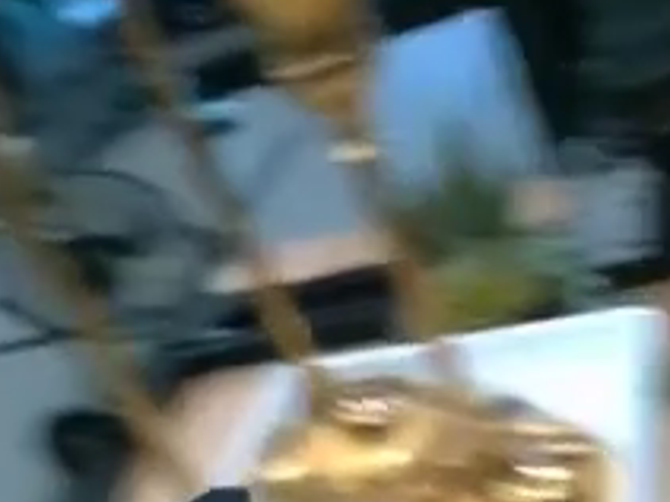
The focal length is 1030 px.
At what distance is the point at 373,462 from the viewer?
12.32 inches

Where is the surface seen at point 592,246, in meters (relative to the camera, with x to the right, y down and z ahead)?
(0.161, -0.002, 0.639)

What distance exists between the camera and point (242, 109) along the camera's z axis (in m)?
1.087

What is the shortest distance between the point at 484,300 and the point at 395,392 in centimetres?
22.9

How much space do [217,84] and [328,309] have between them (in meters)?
0.391

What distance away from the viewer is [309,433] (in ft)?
1.075

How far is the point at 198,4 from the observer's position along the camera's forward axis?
1.045m

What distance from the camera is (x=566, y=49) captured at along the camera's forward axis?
934 millimetres

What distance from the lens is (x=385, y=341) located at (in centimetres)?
68.0

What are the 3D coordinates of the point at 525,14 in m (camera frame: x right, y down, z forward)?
(0.170, -0.209, 0.929)

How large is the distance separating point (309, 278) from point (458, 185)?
24.1 centimetres

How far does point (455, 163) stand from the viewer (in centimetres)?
57.9

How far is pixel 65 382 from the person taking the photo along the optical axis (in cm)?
288.9

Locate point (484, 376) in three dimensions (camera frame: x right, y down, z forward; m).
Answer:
(0.049, 0.042, 0.335)

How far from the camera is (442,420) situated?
1.050 feet
